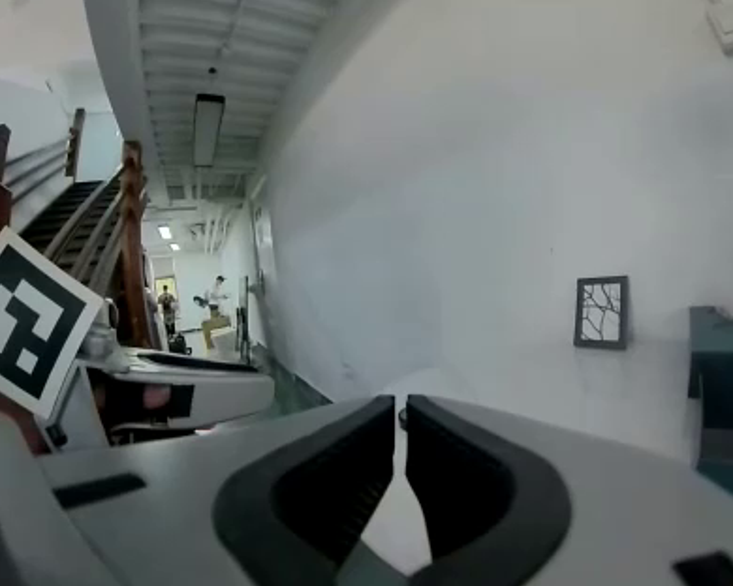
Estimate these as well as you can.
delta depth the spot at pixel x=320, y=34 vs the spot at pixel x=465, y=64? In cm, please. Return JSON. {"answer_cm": 71}
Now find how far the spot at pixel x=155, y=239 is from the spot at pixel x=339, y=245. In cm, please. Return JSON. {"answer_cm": 317}
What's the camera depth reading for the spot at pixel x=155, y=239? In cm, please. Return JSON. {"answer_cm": 323}
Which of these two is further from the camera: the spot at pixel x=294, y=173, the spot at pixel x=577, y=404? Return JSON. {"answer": "spot at pixel x=294, y=173"}
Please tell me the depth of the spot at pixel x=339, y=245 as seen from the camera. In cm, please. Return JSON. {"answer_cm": 144}
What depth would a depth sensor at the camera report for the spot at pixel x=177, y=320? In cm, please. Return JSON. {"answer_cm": 347}
